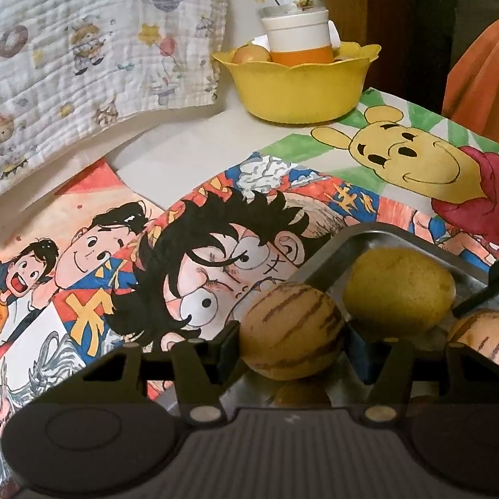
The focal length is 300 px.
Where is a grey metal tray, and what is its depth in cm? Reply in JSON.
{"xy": [327, 270], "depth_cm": 20.6}
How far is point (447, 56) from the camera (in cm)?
46.7
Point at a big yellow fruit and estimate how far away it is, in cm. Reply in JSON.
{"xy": [398, 292], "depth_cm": 14.6}
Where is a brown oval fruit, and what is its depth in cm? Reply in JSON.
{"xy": [291, 336], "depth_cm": 13.5}
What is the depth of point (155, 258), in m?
0.231
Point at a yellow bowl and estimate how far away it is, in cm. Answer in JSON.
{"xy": [304, 94], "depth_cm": 31.3}
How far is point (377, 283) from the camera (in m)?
0.150
